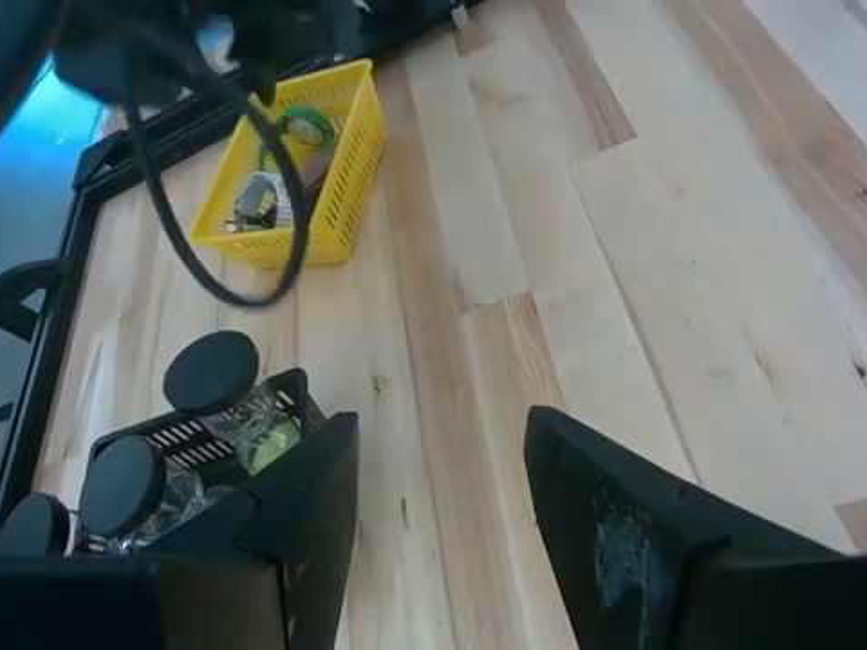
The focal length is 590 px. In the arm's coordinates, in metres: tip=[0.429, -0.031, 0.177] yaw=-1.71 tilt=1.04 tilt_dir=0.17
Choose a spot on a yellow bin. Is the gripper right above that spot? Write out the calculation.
Yellow bin: pixel (338, 89)
Going straight down, the gripper lands at: (623, 601)
Offset right in the picture ≈ -0.117 m
Offset up in the picture ≈ 0.355 m
Picture right, in the arm's axes = (cos(yaw), sin(yaw)) = (cos(-1.71), sin(-1.71)) = (-0.139, -0.990)
Picture up, in the arm's axes = (-sin(yaw), cos(yaw)) = (0.990, -0.139)
Move = offset right · picture right + offset up · picture up = -0.117 · (-0.139, -0.990) + 0.355 · (0.990, -0.139) = (0.368, 0.066) m
Target = tip + move = (0.429, -0.031) + (0.368, 0.066) = (0.797, 0.035) m
Length of the move = √(0.368² + 0.066²) = 0.374 m
Lined up (within 0.02 m)? 0.374 ≥ 0.02, so no
